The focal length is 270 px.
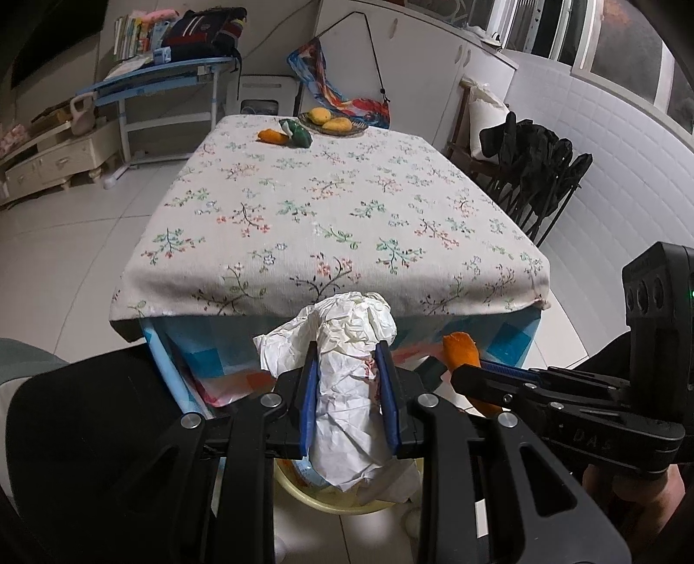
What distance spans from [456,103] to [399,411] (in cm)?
165.4

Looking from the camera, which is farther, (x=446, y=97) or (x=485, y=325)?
(x=446, y=97)

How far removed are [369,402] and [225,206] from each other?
0.23 metres

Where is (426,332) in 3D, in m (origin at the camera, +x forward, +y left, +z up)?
(0.328, -0.104, -0.064)

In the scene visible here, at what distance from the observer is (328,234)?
236 mm

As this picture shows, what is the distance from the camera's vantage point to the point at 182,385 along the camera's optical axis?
216mm

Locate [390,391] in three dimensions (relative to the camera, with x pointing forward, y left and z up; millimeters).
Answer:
(82, -15, -36)

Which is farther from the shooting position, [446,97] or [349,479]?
[446,97]

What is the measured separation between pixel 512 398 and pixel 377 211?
0.23m

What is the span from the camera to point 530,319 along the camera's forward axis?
32.1 cm

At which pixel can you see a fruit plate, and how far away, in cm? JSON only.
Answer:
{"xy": [332, 126], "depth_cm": 45.4}

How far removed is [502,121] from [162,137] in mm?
1930

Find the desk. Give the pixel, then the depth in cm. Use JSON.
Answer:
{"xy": [330, 226], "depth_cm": 24.7}

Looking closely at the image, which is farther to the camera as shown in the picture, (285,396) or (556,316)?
(556,316)

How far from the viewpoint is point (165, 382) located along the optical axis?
200 mm

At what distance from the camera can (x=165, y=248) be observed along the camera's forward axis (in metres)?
0.18

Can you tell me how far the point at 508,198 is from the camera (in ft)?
3.96

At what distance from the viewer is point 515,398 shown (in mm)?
100

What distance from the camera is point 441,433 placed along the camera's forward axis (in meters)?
0.06
